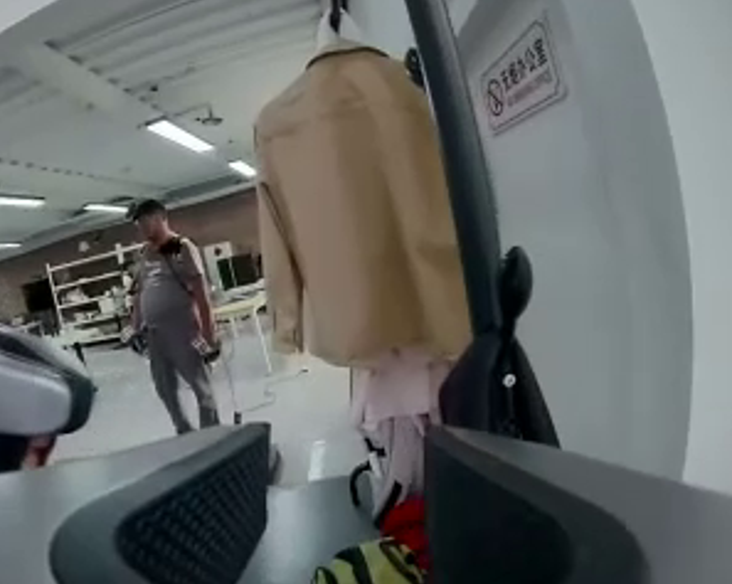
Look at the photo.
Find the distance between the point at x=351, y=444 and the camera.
224.4 centimetres.
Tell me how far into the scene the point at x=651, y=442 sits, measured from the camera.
35.7 centimetres.
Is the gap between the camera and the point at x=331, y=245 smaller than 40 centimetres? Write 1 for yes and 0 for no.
0
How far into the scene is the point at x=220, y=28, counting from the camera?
218.5 centimetres.
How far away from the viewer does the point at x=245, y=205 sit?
516.3 centimetres.
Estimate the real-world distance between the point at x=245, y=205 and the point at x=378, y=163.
483.4 centimetres.
